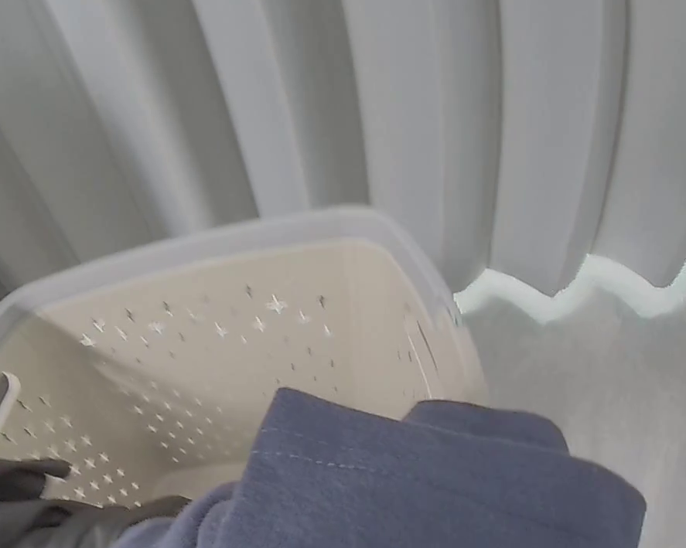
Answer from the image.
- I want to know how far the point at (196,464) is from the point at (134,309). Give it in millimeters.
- roughly 292 millimeters
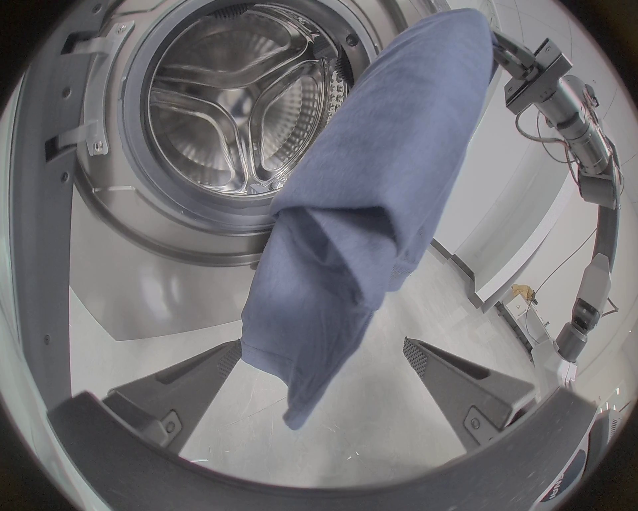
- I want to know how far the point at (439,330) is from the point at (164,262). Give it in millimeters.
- roughly 1140 millimeters
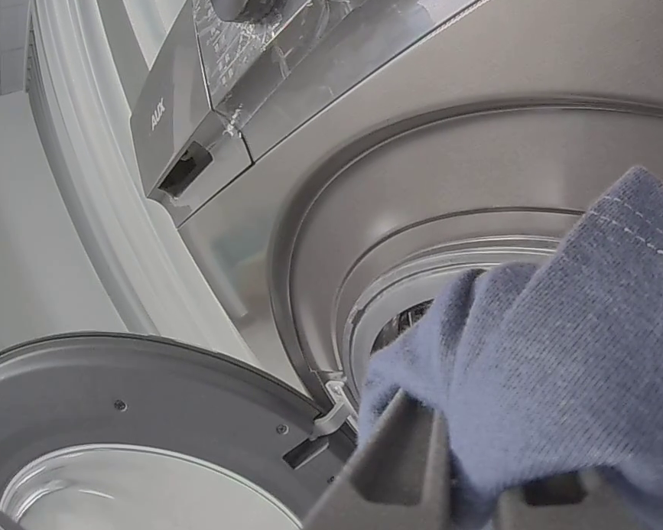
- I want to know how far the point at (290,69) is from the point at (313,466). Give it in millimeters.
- roughly 323 millimeters
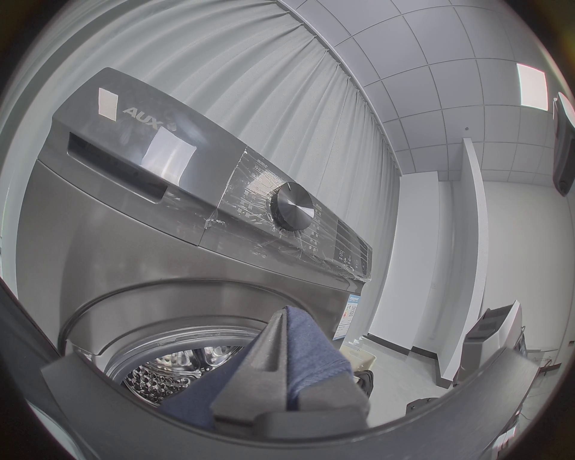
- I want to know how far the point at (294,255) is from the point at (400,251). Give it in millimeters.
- roughly 2553 millimeters
